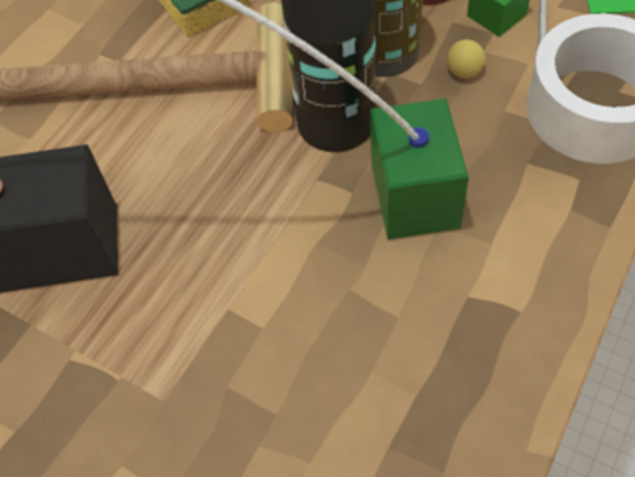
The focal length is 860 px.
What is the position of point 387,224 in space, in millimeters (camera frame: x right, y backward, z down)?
(47, -579, -10)

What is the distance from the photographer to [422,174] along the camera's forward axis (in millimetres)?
544

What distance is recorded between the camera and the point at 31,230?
0.535 m

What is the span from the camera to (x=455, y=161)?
0.548m

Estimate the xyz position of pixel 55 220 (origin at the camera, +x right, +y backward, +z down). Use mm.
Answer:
(-161, -531, -11)

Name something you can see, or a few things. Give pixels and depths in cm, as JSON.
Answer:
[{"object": "hammer", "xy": [142, 77], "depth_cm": 66.1}]

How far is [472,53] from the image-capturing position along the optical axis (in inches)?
25.42

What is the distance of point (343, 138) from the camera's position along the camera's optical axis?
626 millimetres

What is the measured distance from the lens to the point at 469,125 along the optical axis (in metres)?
0.646

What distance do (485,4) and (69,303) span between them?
0.388 meters

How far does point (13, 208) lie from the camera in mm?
536

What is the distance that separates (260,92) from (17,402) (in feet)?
0.903

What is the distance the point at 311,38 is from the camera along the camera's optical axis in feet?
1.768

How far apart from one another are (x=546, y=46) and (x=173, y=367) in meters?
0.346
